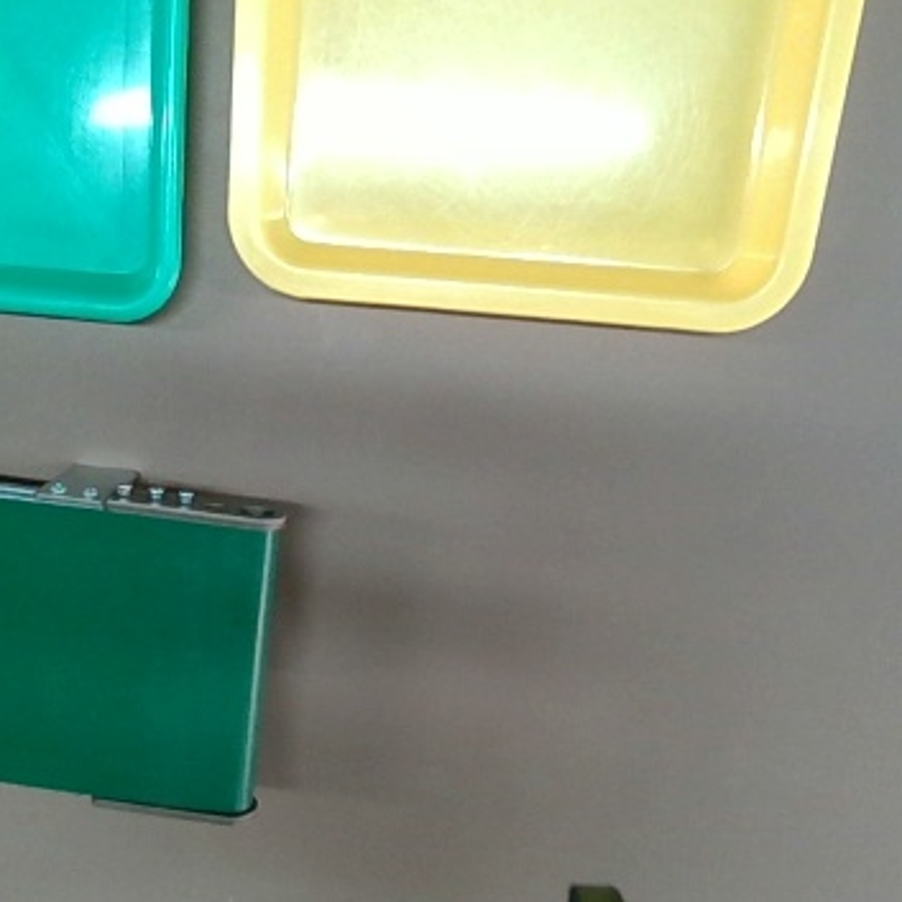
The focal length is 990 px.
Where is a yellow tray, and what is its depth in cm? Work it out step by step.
Pixel: (545, 123)
Edges: (233, 131), (836, 131)
Span in the image = 836 - 233 = 603 px
True span ≈ 26.5 cm
Depth = focal length × true span / span in the image = 990 × 26.5 / 603 = 43.5 cm
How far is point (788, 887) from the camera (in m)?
0.561
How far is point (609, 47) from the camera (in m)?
0.443
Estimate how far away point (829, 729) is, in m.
0.531
